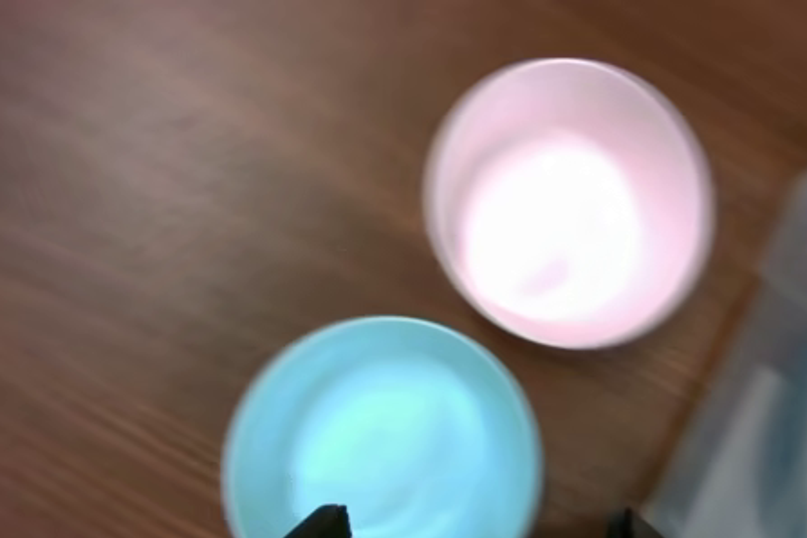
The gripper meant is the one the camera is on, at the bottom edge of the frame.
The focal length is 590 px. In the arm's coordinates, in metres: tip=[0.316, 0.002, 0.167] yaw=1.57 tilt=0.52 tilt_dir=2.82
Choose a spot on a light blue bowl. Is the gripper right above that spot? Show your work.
Light blue bowl: at (381, 459)
Spot straight below the gripper: (408, 410)
Offset right in the picture: about -0.012 m
Offset up in the picture: about -0.022 m
Picture right, in the arm's axes = (cos(yaw), sin(yaw)) = (cos(1.57), sin(1.57)) = (0.001, 1.000)
Picture up, in the arm's axes = (-sin(yaw), cos(yaw)) = (-1.000, 0.001)
Move = offset right * picture right + offset up * picture up = -0.012 * (0.001, 1.000) + (-0.022) * (-1.000, 0.001) = (0.022, -0.012) m
New position = tip + move = (0.316, 0.002) + (0.022, -0.012) = (0.338, -0.010) m
Distance to move = sqrt(0.022^2 + (-0.012)^2) = 0.025 m
Lined up (within 0.02 m)? 0.025 >= 0.02, so no
